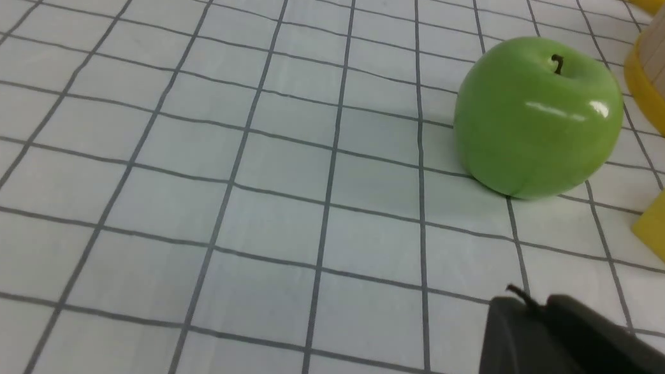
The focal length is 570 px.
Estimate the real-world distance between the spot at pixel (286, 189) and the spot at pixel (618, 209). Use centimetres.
18.2 centimetres.
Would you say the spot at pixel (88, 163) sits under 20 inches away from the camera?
Yes.
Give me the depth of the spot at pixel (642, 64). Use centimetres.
40.6 centimetres.
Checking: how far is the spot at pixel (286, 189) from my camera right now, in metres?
0.277 metres.
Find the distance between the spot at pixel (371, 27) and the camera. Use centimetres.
40.0 centimetres.
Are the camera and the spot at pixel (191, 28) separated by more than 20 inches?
No.
